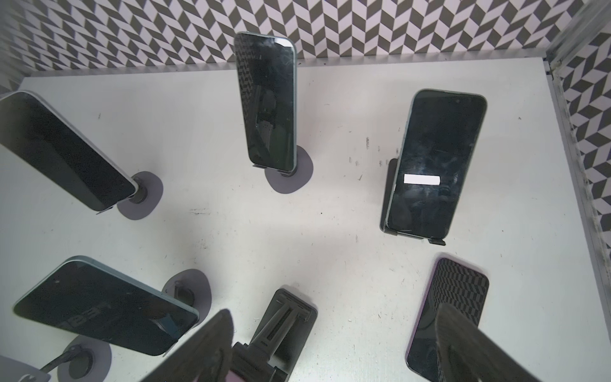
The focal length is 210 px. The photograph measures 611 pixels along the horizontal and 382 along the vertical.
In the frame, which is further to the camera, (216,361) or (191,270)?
(191,270)

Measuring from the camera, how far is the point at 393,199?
247 mm

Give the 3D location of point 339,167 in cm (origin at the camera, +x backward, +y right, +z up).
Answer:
(-36.3, 1.9, 5.5)

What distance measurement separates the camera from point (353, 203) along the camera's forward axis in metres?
0.344

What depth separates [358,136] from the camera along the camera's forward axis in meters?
0.375

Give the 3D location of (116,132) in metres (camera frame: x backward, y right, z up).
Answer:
(-0.427, -0.427, 0.130)

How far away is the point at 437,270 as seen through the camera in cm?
30.2

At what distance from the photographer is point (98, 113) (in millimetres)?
445

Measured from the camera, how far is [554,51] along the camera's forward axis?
0.392 metres

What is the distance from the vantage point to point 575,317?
278 mm

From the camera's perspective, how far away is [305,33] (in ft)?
1.330

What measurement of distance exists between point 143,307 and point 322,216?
24.6 centimetres

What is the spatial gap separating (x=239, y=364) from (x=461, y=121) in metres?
0.307

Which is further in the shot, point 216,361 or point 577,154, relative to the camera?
point 577,154

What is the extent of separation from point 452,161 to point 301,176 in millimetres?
225

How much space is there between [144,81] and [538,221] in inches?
30.34

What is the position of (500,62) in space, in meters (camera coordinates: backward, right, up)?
(-0.392, 0.314, 0.243)

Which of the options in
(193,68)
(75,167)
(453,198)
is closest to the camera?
(453,198)

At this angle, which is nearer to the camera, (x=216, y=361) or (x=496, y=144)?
(x=216, y=361)

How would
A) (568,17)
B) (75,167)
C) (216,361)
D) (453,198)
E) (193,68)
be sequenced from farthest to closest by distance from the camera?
1. (193,68)
2. (568,17)
3. (75,167)
4. (453,198)
5. (216,361)

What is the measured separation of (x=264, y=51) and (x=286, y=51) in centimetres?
2.5

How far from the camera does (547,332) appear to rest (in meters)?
0.276

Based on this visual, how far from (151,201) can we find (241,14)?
353 mm
